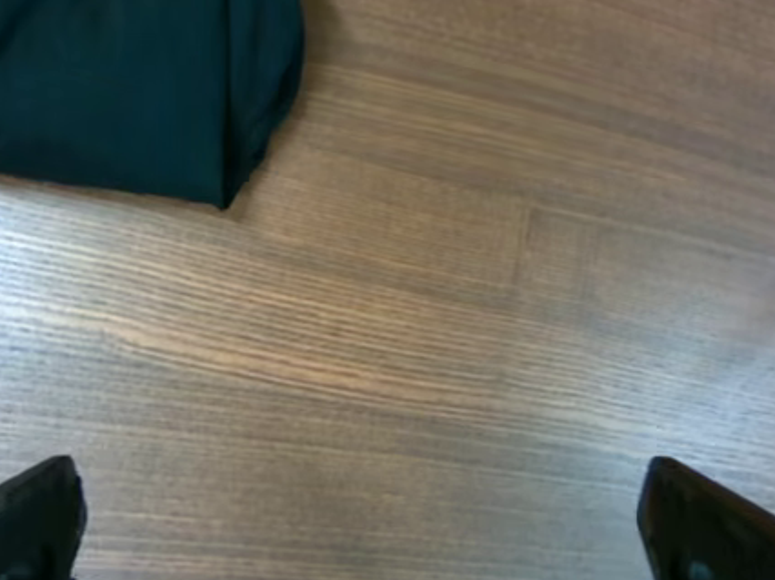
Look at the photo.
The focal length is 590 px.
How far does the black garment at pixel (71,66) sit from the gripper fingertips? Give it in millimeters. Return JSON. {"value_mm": 168}
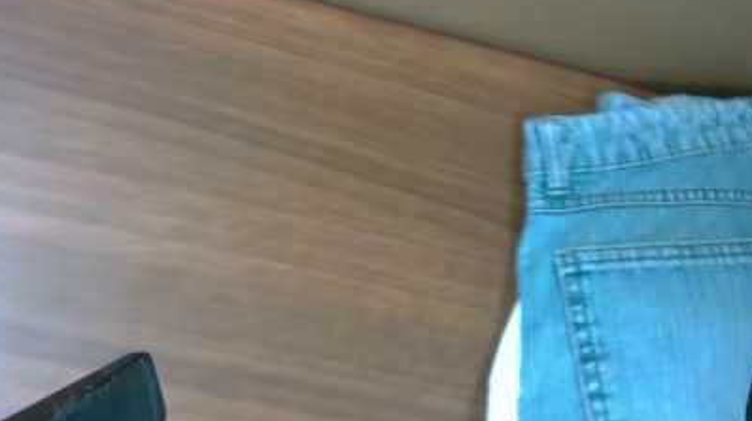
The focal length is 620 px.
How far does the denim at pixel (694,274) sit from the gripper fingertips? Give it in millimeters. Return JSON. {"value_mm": 264}
